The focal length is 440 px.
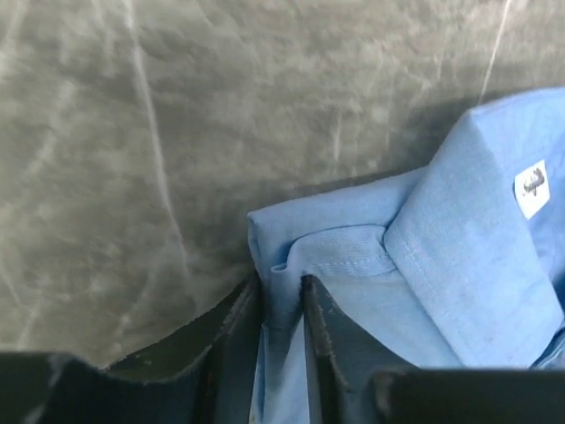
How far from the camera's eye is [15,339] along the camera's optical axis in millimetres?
117

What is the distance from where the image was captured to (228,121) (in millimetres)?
136

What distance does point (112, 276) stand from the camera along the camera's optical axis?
0.127 m

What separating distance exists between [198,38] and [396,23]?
77 mm

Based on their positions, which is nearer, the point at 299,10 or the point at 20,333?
the point at 20,333

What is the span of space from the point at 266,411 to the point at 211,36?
126mm

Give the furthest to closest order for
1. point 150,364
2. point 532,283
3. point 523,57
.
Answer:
1. point 523,57
2. point 532,283
3. point 150,364

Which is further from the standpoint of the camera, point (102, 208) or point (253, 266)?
point (253, 266)

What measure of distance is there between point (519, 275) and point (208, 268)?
0.120m

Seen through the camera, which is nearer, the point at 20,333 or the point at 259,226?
the point at 20,333

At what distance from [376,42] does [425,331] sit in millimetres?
109

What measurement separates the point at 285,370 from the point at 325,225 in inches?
2.07

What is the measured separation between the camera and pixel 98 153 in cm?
11.8

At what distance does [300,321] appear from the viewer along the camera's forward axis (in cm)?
14.7

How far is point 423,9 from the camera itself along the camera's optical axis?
0.167 metres

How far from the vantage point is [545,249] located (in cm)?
20.7

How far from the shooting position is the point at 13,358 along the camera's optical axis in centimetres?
3.4

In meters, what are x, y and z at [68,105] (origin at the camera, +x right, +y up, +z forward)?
(-0.054, 0.027, 0.113)

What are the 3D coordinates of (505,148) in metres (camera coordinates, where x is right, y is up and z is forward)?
(0.087, 0.025, 0.167)

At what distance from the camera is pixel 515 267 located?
0.539ft

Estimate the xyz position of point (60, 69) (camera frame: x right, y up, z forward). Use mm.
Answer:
(-55, 35, 110)

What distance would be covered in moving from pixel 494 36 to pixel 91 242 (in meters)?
0.183

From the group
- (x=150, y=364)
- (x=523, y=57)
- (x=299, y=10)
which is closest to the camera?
(x=150, y=364)
